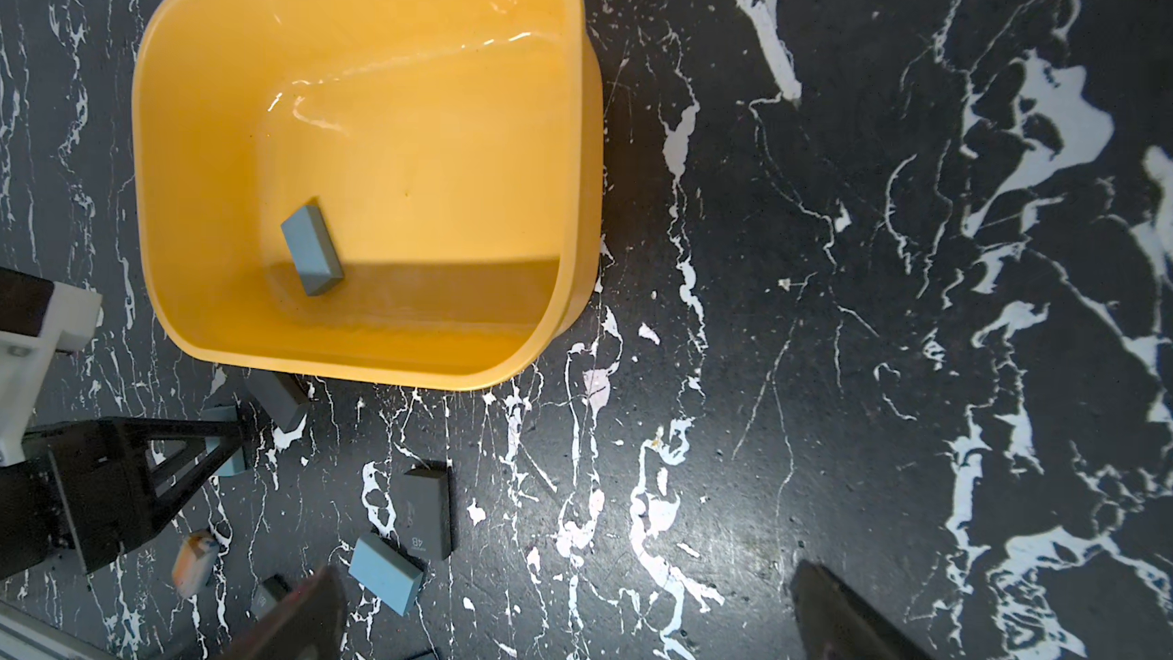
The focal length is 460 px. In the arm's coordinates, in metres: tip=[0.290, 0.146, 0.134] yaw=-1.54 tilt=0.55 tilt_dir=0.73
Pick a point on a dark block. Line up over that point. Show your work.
Dark block: at (277, 389)
Spot straight below the gripper: (678, 434)
Error right in the image ~ -0.248 m
Error up in the image ~ 0.004 m
Image right, in the arm's axes = (cos(yaw), sin(yaw)) = (cos(-1.54), sin(-1.54)) = (0.031, -1.000)
Image up, in the arm's axes = (-sin(yaw), cos(yaw)) = (1.000, 0.031)
Move = error right * image right + error up * image up = -0.248 * (0.031, -1.000) + 0.004 * (1.000, 0.031) = (-0.004, 0.248) m
Goal = tip + move = (0.290, 0.146) + (-0.004, 0.248) = (0.286, 0.394) m
Length of the move = sqrt((-0.004)**2 + 0.248**2) = 0.248 m
Lined up to begin with (within 0.02 m)? 0.248 >= 0.02, so no
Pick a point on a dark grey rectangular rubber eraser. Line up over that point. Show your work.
Dark grey rectangular rubber eraser: at (422, 486)
Spot straight below the gripper: (678, 434)
Error right in the image ~ -0.136 m
Error up in the image ~ -0.039 m
Image right, in the arm's axes = (cos(yaw), sin(yaw)) = (cos(-1.54), sin(-1.54)) = (0.031, -1.000)
Image up, in the arm's axes = (-sin(yaw), cos(yaw)) = (1.000, 0.031)
Move = error right * image right + error up * image up = -0.136 * (0.031, -1.000) + (-0.039) * (1.000, 0.031) = (-0.043, 0.135) m
Goal = tip + move = (0.290, 0.146) + (-0.043, 0.135) = (0.247, 0.281) m
Length of the move = sqrt((-0.043)**2 + 0.135**2) = 0.142 m
Lined up to begin with (within 0.02 m)? 0.142 >= 0.02, so no
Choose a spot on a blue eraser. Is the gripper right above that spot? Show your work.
Blue eraser: at (386, 574)
Spot straight below the gripper: (678, 434)
Error right in the image ~ -0.165 m
Error up in the image ~ -0.092 m
Image right, in the arm's axes = (cos(yaw), sin(yaw)) = (cos(-1.54), sin(-1.54)) = (0.031, -1.000)
Image up, in the arm's axes = (-sin(yaw), cos(yaw)) = (1.000, 0.031)
Move = error right * image right + error up * image up = -0.165 * (0.031, -1.000) + (-0.092) * (1.000, 0.031) = (-0.097, 0.162) m
Goal = tip + move = (0.290, 0.146) + (-0.097, 0.162) = (0.193, 0.308) m
Length of the move = sqrt((-0.097)**2 + 0.162**2) = 0.189 m
Lined up (within 0.02 m)? 0.189 >= 0.02, so no
